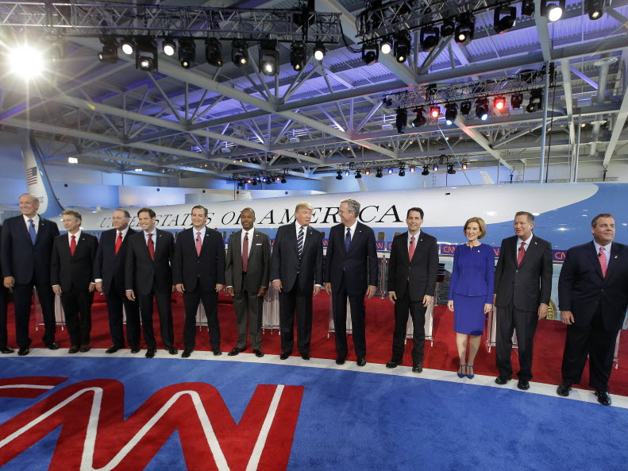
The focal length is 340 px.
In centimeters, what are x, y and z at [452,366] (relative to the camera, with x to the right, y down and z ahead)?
(186, 176, 453)

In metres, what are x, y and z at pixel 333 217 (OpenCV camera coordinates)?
(0.47, -0.42, 7.83)

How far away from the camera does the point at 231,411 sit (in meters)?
3.46

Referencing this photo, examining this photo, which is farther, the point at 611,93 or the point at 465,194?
the point at 611,93

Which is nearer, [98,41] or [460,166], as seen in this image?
[98,41]

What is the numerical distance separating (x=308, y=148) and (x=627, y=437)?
1653 cm

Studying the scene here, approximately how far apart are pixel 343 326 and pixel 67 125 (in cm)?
1741

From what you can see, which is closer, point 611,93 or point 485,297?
point 485,297

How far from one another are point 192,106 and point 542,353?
44.5ft

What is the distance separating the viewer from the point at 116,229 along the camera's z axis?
191 inches

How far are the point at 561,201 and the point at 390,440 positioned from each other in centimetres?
521

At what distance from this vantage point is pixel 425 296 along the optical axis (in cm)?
409

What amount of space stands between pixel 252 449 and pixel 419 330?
93.7 inches

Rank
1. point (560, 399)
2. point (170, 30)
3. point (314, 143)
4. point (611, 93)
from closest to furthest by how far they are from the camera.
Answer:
point (560, 399) < point (170, 30) < point (611, 93) < point (314, 143)

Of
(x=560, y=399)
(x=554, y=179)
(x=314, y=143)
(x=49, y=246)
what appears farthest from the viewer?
(x=554, y=179)

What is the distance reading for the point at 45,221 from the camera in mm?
5040

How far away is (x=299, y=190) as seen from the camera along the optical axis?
32514 mm

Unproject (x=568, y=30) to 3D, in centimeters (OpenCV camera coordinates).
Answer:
(564, -453, 742)

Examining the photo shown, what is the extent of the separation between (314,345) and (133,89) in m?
11.0

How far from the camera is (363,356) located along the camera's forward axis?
4.49 metres

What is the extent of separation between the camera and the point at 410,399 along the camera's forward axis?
12.1 ft

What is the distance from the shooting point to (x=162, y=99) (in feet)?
40.9

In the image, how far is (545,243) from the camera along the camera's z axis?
12.2ft
